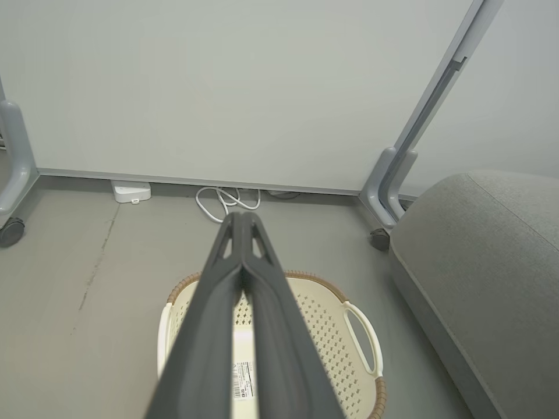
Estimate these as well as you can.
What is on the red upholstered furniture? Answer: It's grey, not red, and nothing is visible on it.
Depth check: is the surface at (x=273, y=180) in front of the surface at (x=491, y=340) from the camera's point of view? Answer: No
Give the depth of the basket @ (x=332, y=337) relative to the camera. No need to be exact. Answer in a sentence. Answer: Seen from the camera, the basket @ (x=332, y=337) lies at a depth of 49 cm.
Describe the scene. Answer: A cream basket with a perforated bottom sits on a grey floor, partly hidden by the dark gripper. Behind it is a large white panel on a grey frame with casters, with a white cable on the floor near its lower edge. A grey upholstered piece of furniture is on the right.
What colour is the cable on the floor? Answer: The cable that's easiest to see is white.
